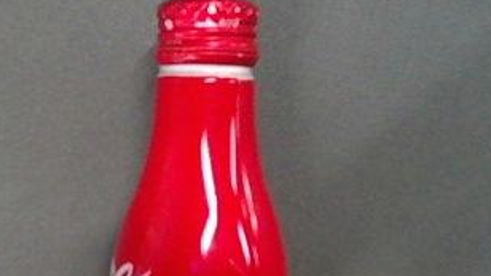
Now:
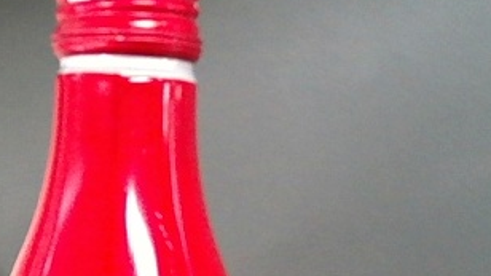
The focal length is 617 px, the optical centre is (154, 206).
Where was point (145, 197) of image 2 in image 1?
moved
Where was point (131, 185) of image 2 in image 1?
moved
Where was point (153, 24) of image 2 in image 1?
moved
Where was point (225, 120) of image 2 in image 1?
out of view
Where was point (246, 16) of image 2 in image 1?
out of view
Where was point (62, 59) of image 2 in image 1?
moved
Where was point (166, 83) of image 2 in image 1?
moved
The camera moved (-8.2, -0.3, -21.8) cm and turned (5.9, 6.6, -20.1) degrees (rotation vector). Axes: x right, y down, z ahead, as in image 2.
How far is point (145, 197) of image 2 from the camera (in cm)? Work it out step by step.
Same point in image 1: it moved, so can't triangulate
Estimated depth ≈ 10.8 cm
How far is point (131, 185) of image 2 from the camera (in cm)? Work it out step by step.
Same point in image 1: it moved, so can't triangulate
Estimated depth ≈ 10.8 cm
